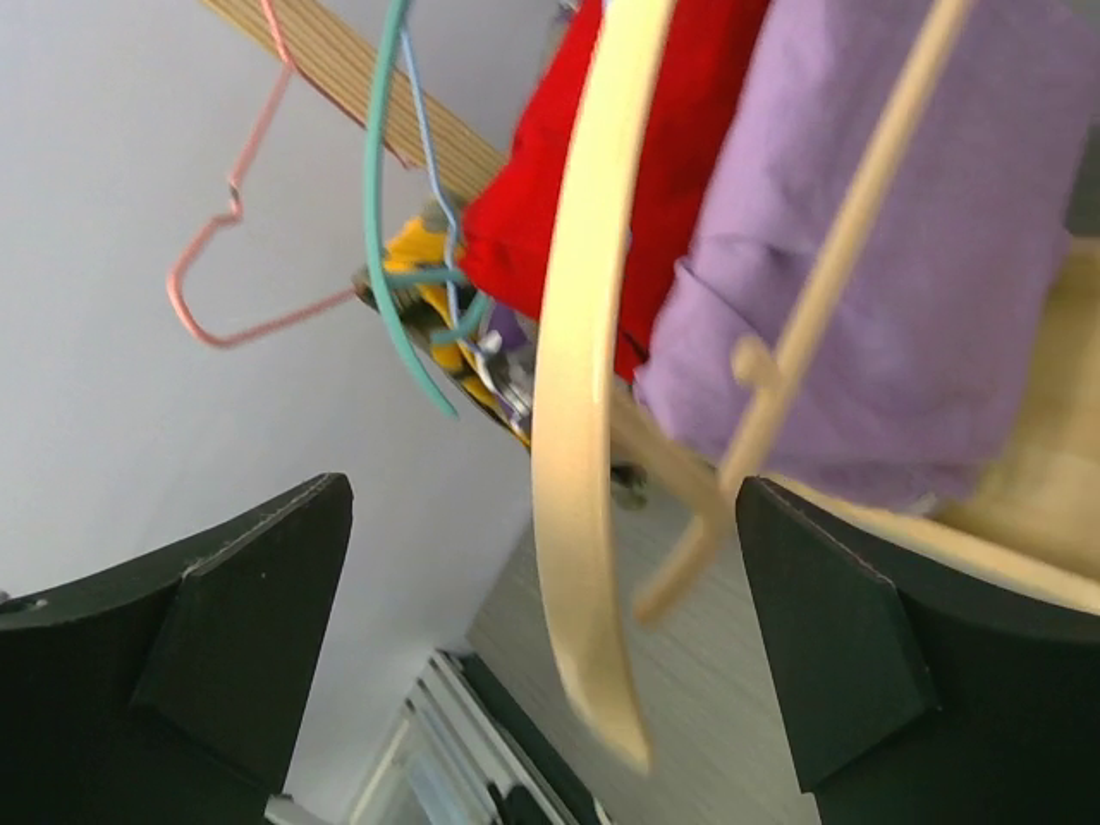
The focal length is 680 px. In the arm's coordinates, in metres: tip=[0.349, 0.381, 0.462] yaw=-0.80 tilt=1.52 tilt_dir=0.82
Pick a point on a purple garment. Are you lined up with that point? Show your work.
Purple garment: at (906, 404)
Going straight down, the gripper lands at: (1036, 748)
Error right in the image ≈ 0.039 m (measured parallel to the ground, though from here the point appears left of the landing spot)
Error up in the image ≈ 0.121 m
Image right, in the arm's axes = (cos(yaw), sin(yaw)) = (cos(-0.80), sin(-0.80)) = (0.697, -0.717)
Image up, in the arm's axes = (-sin(yaw), cos(yaw)) = (0.717, 0.697)
Move = error right × image right + error up × image up = 0.039 × (0.697, -0.717) + 0.121 × (0.717, 0.697) = (0.114, 0.056) m
New position = tip + move = (0.349, 0.381) + (0.114, 0.056) = (0.463, 0.437) m
Distance to move = √(0.114² + 0.056²) = 0.127 m
Lined up (within 0.02 m)? 0.127 ≥ 0.02, so no
